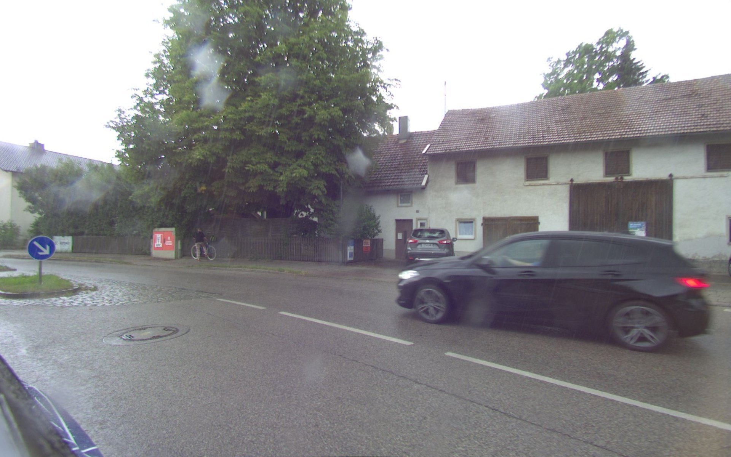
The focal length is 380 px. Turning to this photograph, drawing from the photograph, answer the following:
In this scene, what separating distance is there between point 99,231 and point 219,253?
987 centimetres

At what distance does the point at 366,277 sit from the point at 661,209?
488 inches

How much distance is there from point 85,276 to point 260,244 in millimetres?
6749

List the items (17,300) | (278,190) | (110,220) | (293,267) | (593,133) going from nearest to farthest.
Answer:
(17,300), (278,190), (293,267), (593,133), (110,220)

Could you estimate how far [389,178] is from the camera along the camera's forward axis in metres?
20.0

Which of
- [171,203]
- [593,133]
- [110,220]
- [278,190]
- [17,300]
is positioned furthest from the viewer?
[110,220]

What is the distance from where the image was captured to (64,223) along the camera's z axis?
23945 millimetres

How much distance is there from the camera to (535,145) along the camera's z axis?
53.6 ft

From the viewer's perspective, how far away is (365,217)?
16.0 m

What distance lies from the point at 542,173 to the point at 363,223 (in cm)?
841

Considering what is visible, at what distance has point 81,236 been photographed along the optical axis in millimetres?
25380

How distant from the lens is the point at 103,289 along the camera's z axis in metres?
9.96

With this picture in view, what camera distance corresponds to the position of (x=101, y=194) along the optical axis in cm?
2213

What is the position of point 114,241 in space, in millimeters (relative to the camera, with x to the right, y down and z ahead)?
(-14888, 722, 22342)

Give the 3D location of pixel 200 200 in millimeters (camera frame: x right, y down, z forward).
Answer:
(-7318, -1202, 16683)

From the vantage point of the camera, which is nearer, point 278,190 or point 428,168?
point 278,190

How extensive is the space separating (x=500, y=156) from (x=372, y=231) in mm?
6963

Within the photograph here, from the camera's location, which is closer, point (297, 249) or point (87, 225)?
point (297, 249)

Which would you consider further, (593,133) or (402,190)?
(402,190)

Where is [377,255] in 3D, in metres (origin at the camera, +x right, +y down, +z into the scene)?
(0.58, 1.34, 19.08)

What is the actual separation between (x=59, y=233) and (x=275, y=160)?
752 inches

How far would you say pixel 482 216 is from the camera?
59.2ft

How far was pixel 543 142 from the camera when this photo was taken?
16416mm
